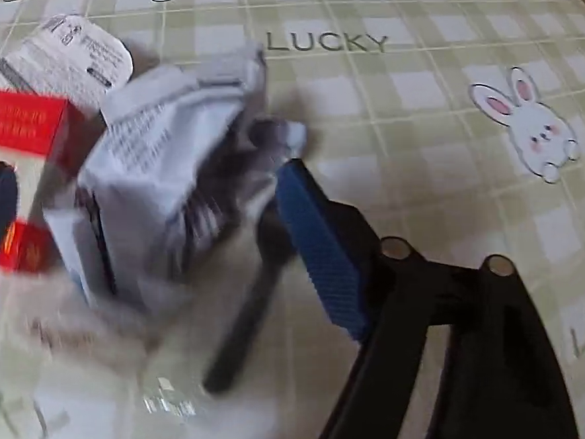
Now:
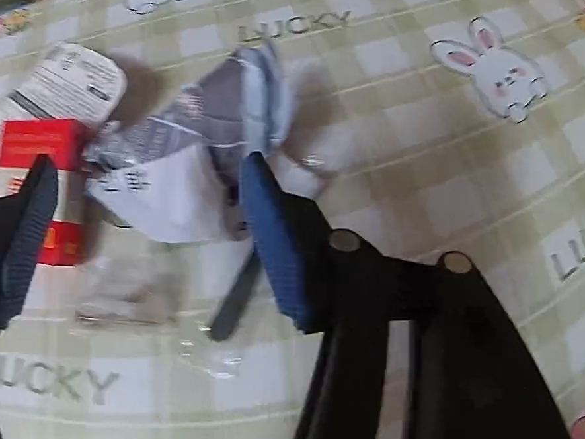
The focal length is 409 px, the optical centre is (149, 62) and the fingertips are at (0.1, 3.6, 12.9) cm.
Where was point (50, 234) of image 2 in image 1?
[10, 237]
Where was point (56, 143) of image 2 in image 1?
[39, 124]
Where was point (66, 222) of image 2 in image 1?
[31, 224]
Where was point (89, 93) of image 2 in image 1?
[87, 74]
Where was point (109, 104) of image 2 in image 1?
[108, 90]
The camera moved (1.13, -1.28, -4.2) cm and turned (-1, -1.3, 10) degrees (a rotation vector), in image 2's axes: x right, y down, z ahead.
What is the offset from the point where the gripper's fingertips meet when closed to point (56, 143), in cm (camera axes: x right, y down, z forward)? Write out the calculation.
Match in image 1: (39, 124)
Lens distortion: small
Corrected for the turn = (39, 124) rotated by (1, 1.3, -10) degrees = (61, 134)
Parallax in y = 134 − 143 = -9 px, too small to triangulate
Depth ≈ 23.3 cm
Right of the camera ≈ -5.5 cm
Down from the camera ≈ 4.7 cm
From the fingertips = (right, down, depth) − fingertips = (-5.5, 4.7, 23.3) − (0.1, 3.6, 12.9) = (-5.6, 1.1, 10.4) cm
Between the fingers? no
